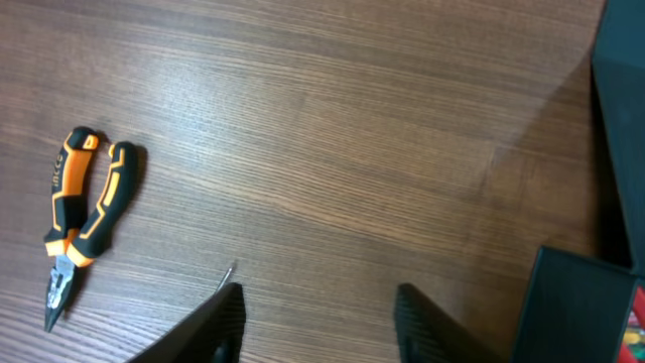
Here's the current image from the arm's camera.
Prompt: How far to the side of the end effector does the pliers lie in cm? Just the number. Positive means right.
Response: -18.9

